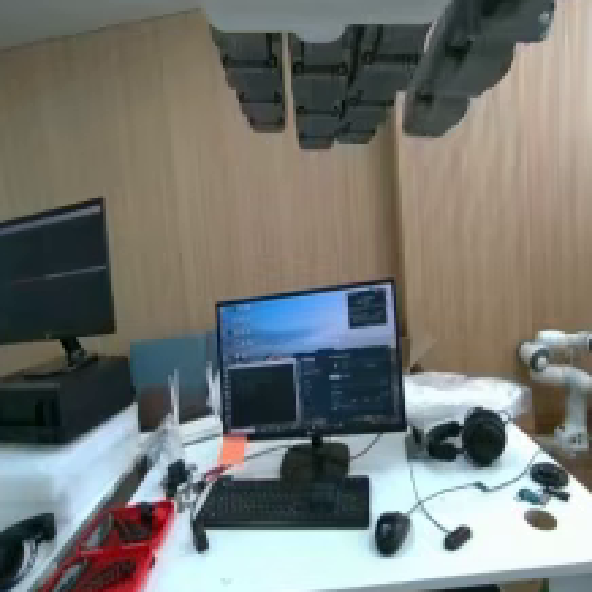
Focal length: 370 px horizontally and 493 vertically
Along the viewing direction, how far away is pixel [14, 454] (m)?
Answer: approx. 1.083 m
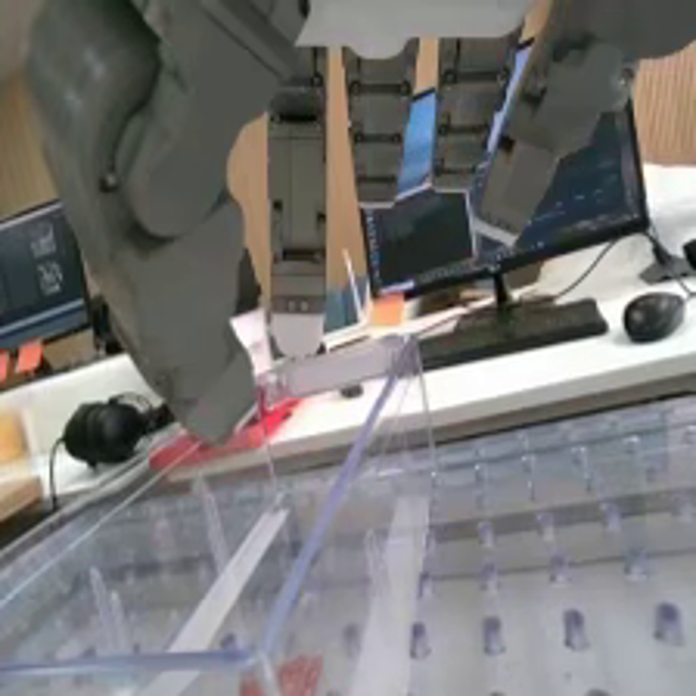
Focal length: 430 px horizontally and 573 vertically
Along the viewing direction, how far away is pixel [560, 595] (m)?
Answer: approx. 0.140 m
